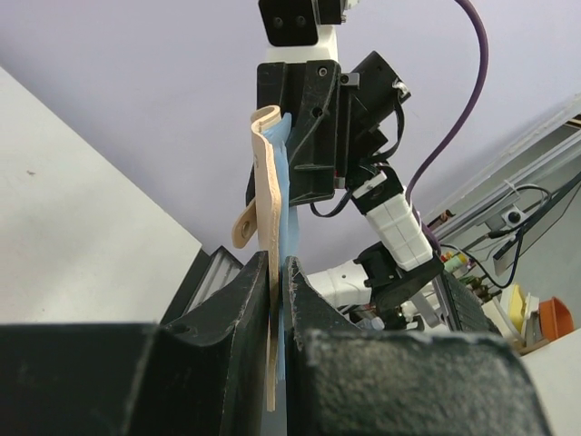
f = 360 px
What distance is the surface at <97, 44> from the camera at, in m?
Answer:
0.701 m
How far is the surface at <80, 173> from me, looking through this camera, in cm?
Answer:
67.3 cm
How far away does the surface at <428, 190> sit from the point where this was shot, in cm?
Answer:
85.1 cm
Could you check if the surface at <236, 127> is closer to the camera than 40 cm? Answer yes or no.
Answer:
no
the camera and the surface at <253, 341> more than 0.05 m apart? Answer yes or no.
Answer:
yes
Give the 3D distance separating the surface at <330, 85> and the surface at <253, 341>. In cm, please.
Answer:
20.8 cm
